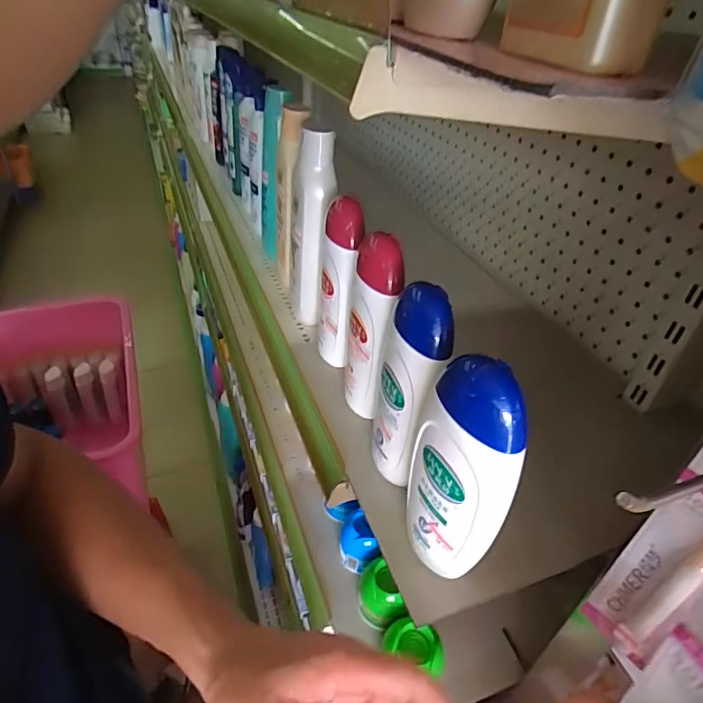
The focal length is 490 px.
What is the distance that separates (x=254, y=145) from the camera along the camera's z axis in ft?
2.286

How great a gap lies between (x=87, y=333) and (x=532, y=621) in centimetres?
109.1

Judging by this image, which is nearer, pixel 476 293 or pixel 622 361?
pixel 622 361

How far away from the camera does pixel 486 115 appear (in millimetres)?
255

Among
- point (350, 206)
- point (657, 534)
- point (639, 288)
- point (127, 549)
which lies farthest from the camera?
point (639, 288)

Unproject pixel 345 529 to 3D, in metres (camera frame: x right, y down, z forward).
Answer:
(-0.008, 0.225, 0.624)

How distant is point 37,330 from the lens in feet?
3.794

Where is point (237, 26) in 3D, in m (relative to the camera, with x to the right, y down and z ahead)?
(-0.103, -0.295, 0.449)

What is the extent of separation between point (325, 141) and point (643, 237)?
0.337 meters

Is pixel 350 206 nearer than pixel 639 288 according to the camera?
Yes

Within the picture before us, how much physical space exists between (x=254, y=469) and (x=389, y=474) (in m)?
0.761

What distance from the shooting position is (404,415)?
0.367m

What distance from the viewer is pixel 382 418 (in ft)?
1.307

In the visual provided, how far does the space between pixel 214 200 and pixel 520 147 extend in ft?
1.635

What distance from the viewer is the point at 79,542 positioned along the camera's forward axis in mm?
345

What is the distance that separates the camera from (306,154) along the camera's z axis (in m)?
0.472

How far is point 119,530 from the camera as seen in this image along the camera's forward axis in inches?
14.34

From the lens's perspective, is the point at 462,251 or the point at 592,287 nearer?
the point at 592,287

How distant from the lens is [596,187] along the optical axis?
21.40 inches

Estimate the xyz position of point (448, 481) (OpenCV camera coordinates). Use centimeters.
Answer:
(6.0, 8.1, 30.6)

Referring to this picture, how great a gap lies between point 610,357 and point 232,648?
488 millimetres

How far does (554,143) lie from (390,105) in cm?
42.6

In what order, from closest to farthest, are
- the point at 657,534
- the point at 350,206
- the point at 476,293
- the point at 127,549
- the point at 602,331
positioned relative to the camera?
the point at 657,534 < the point at 127,549 < the point at 350,206 < the point at 602,331 < the point at 476,293
